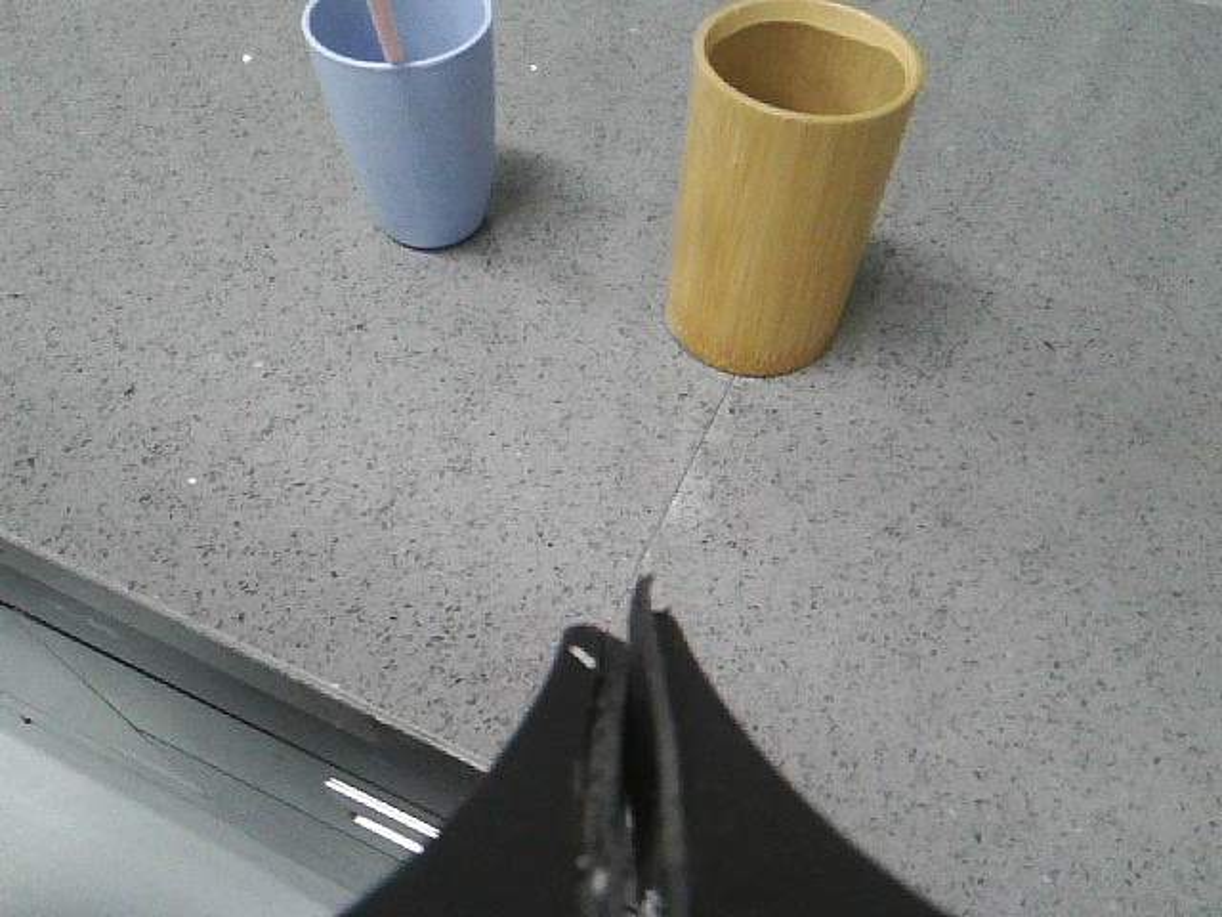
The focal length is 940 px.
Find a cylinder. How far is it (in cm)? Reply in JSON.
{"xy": [804, 85], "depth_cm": 37.9}
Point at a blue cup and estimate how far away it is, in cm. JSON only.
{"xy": [417, 119], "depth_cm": 39.0}
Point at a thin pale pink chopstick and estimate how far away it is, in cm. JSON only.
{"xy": [392, 48], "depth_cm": 36.1}
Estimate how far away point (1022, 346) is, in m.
0.433
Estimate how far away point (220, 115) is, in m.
0.527
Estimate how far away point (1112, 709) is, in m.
0.328
